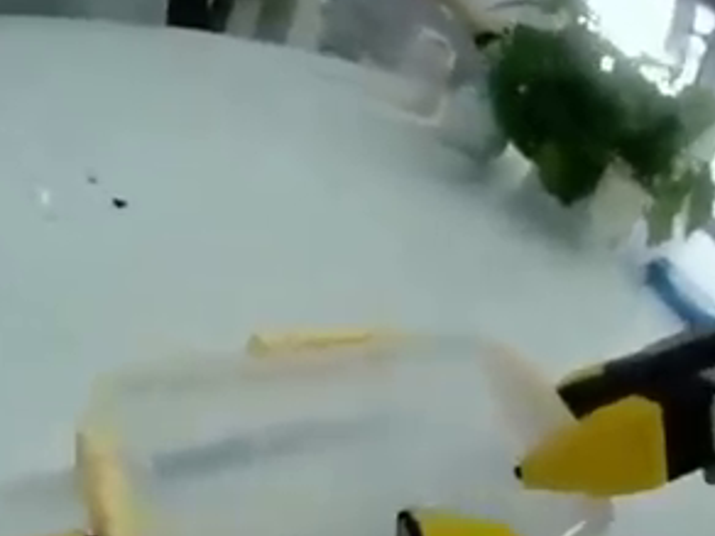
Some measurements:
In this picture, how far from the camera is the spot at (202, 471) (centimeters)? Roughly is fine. about 18 cm
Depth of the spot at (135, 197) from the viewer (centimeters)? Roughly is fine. about 33 cm
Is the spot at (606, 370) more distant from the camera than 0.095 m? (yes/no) yes
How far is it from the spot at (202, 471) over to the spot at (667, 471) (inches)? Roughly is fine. about 7 in
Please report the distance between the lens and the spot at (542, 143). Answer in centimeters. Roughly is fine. about 62 cm
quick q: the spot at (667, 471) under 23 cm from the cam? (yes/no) yes
